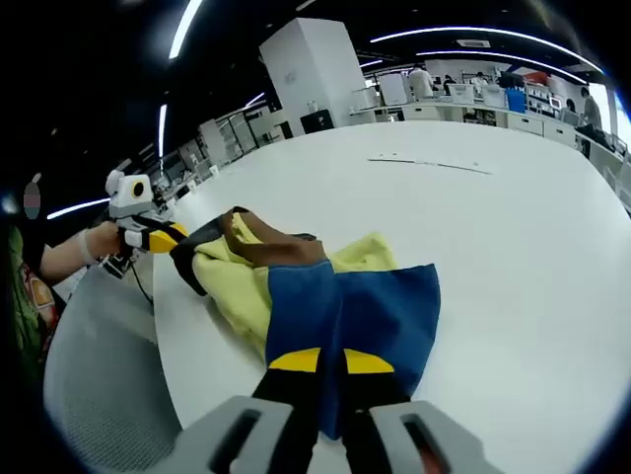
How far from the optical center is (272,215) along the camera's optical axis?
0.376 meters

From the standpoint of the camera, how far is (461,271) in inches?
6.50

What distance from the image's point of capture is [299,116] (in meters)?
2.647

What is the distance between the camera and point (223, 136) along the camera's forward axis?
4610mm

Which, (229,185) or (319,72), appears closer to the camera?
(229,185)

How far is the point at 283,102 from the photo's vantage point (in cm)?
261.4

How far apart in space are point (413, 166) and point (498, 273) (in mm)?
295

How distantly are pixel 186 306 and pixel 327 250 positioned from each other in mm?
226

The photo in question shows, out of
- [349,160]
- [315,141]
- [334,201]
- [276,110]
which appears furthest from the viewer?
[276,110]

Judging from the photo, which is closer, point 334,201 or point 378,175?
point 334,201

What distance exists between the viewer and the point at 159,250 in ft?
0.679

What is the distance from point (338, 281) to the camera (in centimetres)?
12.2

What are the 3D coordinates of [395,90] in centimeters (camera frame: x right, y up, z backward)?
(75.7, 179.9, -171.7)

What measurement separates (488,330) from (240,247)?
229 millimetres

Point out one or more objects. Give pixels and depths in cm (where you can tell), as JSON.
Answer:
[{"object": "white table", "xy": [513, 257]}, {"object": "garment", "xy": [296, 281], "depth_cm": 12.0}]

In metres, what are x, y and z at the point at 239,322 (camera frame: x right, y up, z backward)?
(-0.075, -0.059, -0.156)

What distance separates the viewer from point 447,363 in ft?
0.369
